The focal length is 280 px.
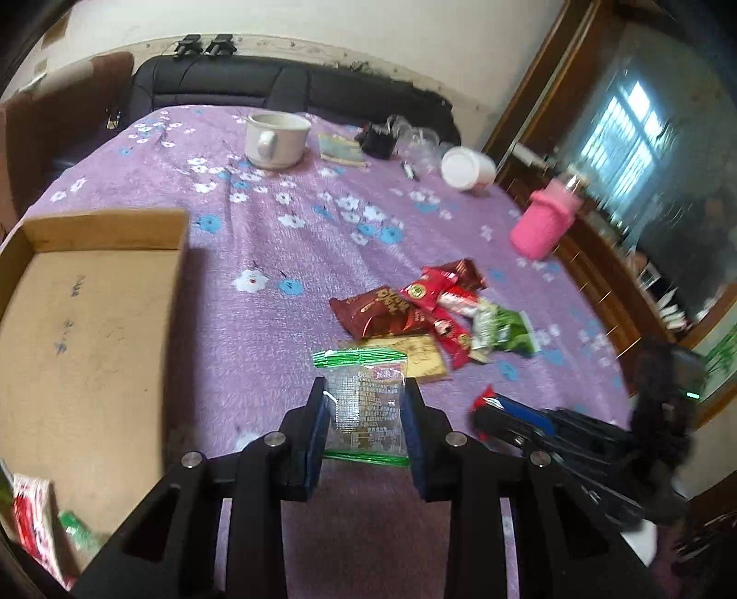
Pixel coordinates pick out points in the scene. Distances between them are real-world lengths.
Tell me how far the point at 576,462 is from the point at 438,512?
91mm

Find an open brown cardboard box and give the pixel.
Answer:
[88, 332]

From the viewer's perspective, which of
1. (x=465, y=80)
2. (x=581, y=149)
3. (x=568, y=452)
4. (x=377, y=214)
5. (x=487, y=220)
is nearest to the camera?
(x=568, y=452)

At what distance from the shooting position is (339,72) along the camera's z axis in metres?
1.032

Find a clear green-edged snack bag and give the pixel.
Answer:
[366,406]

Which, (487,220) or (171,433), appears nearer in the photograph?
(171,433)

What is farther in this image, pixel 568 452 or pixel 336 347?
pixel 336 347

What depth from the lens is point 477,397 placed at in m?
0.216

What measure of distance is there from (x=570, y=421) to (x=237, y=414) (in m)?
0.235

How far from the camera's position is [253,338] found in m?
0.180

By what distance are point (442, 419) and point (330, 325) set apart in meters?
0.132

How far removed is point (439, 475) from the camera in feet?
0.226

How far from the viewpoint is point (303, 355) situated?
0.187m

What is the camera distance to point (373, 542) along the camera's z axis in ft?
0.400

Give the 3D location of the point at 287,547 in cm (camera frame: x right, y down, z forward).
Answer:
(-4.1, 12.3, 10.7)

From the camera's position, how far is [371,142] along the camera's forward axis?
0.459 m

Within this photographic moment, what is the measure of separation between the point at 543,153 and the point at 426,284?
154.1 cm

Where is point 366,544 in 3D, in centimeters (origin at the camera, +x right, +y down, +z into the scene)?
(0.1, 13.1, 12.0)

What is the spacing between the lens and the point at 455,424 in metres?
0.192
